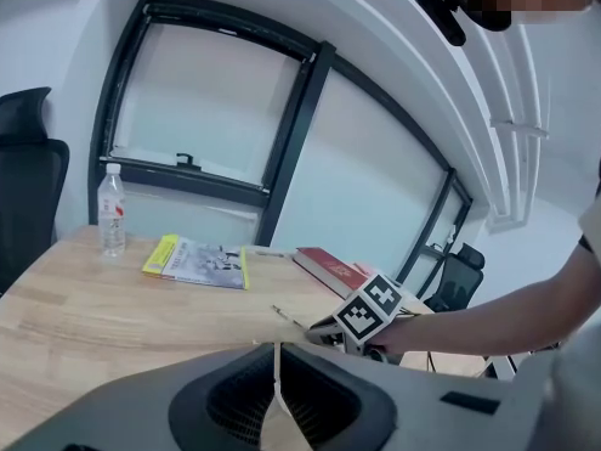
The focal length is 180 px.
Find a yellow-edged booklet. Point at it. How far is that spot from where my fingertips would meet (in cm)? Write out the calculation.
Where the fingertips would meet: pixel (287, 336), depth ≈ 11.0 cm
Yellow-edged booklet: pixel (181, 259), depth ≈ 46.1 cm
Forward = object depth - fingertip depth = 46.1 - 11.0 = 35.1 cm
Right of the fingertips ≈ -26.0 cm
Down from the fingertips ≈ -3.5 cm
Distance = √(forward² + right² + down²) = √(35.1² + (-26.0)² + (-3.5)²) = 43.8 cm
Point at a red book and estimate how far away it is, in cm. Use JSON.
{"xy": [329, 270], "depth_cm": 61.7}
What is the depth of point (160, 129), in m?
0.69
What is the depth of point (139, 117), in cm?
62.5
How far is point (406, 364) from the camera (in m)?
0.36
